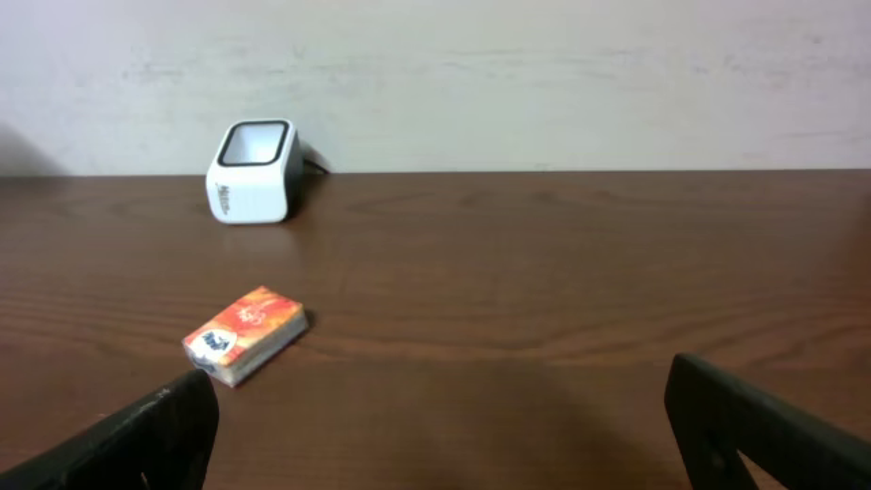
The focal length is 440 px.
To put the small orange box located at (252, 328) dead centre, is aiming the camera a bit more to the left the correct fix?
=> yes
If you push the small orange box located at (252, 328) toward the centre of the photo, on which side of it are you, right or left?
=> left
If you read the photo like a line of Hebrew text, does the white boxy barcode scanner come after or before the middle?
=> after
